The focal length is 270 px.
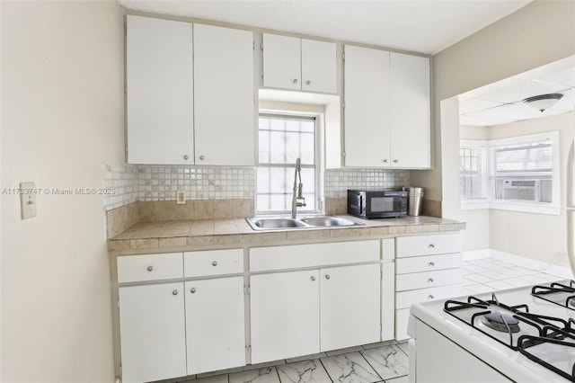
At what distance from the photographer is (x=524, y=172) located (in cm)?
407

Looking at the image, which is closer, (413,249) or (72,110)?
(72,110)

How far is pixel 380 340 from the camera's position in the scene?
1985mm

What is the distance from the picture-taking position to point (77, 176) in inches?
48.4

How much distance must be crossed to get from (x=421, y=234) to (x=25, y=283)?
7.31ft

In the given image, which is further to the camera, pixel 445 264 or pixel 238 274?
pixel 445 264

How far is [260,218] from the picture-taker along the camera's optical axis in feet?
7.64

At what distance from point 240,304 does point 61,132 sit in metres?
1.30

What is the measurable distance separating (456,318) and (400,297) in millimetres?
1360

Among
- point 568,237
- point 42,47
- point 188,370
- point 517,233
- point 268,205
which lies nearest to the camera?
point 568,237

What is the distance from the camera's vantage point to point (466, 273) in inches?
146

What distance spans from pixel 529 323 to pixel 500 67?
1.93m

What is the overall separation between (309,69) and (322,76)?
0.12m

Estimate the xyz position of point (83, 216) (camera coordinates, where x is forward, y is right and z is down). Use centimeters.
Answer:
(126, -96, 12)

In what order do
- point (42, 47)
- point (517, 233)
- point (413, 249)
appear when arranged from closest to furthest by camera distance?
point (42, 47)
point (413, 249)
point (517, 233)

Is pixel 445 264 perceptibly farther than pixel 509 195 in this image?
No

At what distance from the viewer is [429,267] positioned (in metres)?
2.08

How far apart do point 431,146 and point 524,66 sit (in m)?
0.85

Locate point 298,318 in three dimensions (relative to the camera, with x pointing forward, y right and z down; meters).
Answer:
(1.82, 0.08, 0.86)

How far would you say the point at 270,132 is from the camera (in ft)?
8.59

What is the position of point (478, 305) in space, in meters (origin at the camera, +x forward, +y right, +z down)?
(0.86, 0.61, 0.36)

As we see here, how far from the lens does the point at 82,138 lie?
1.27 meters

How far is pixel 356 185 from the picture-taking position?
2.70 metres
